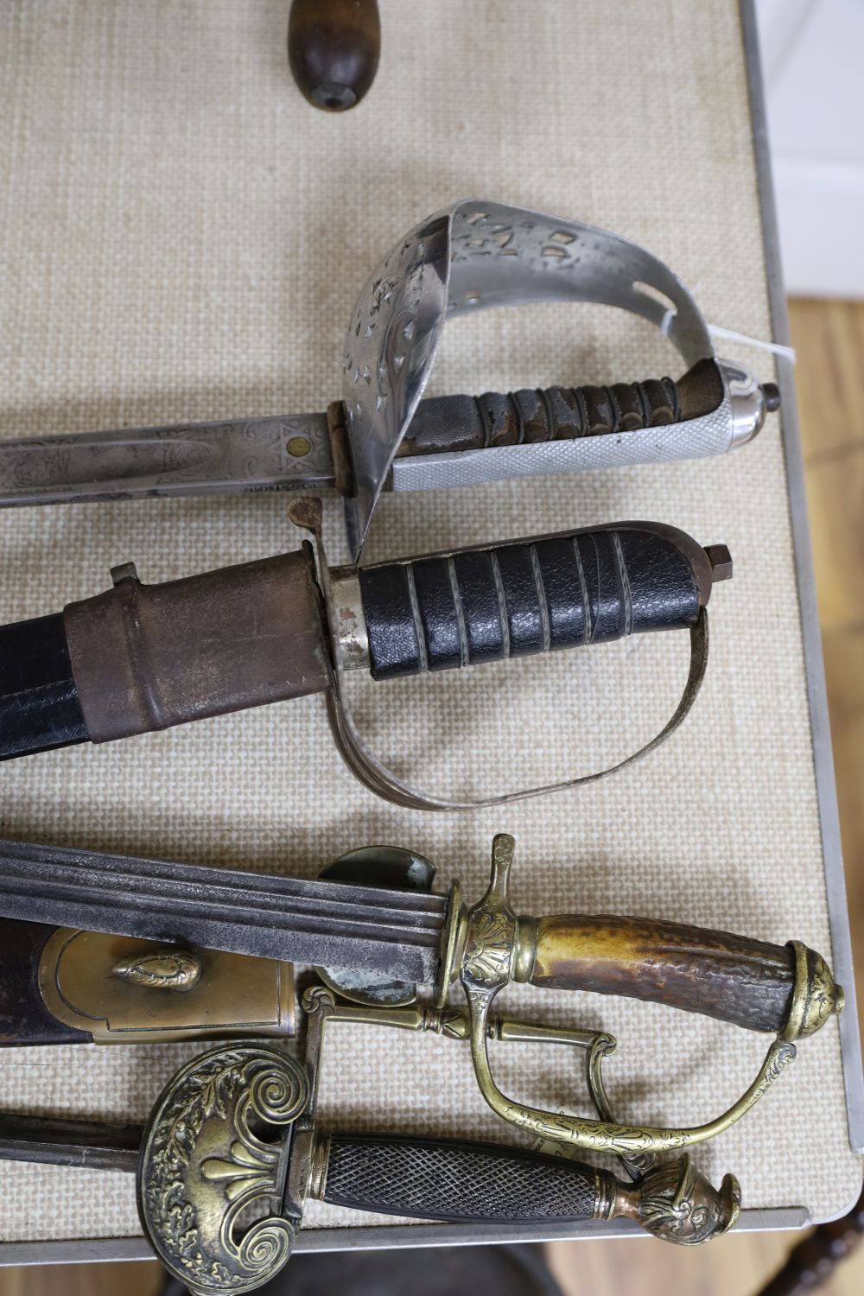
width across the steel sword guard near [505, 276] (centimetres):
10.9
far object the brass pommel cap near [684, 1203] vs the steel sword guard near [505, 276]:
steel sword guard
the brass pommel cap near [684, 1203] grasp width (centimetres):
3.4
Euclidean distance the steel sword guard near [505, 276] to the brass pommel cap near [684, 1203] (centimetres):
37.8
